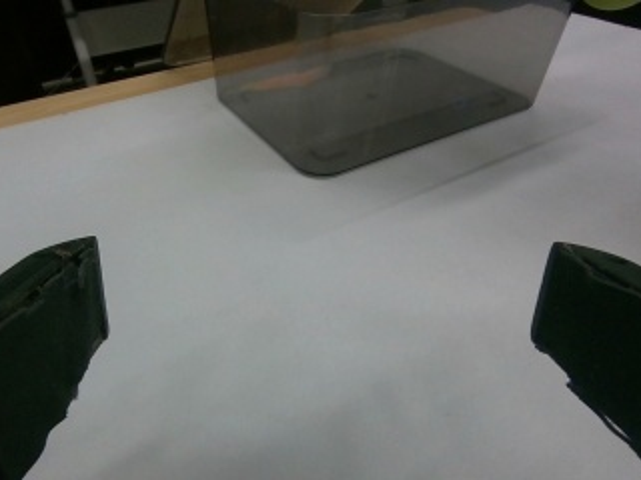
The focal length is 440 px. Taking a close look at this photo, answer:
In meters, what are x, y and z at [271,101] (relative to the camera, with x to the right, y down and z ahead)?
(-0.033, -0.092, 0.285)

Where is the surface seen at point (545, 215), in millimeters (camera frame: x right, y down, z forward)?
(130, -15, 266)

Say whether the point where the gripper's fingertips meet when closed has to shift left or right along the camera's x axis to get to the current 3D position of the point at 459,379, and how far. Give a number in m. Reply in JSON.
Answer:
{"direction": "right", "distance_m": 0.058}

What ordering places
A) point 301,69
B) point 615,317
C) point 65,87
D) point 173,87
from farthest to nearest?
point 65,87
point 173,87
point 301,69
point 615,317

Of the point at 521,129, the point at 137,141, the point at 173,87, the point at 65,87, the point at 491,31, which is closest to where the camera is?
the point at 491,31

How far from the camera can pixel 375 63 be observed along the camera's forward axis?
24.9cm

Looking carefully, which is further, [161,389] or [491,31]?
[491,31]

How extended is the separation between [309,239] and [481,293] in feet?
0.298

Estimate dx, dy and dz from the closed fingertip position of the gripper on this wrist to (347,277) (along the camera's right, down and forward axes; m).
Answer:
(0.015, 0.011, 0.108)

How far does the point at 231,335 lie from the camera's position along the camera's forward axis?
19.2 centimetres

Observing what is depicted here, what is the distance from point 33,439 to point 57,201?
23.7 cm

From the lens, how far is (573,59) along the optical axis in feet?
1.490

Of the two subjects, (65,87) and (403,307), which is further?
(65,87)

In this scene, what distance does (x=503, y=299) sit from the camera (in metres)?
0.216

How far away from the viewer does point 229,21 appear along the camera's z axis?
0.292 meters

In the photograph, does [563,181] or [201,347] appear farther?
[563,181]

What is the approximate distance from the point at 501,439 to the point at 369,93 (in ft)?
0.621

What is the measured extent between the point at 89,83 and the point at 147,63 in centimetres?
26.3

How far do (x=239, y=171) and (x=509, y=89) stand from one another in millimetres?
210

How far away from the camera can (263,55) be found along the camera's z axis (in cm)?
27.0

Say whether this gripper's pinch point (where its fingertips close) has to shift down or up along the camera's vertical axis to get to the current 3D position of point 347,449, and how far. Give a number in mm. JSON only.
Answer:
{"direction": "down", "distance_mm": 68}

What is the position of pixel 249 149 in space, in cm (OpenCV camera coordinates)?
(-5.2, -6.6, 31.0)

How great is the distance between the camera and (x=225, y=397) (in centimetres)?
17.0

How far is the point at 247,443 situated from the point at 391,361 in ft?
0.223

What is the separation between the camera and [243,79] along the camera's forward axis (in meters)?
0.309

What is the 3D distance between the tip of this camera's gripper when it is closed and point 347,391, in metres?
0.082

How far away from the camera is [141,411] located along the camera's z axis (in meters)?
0.163
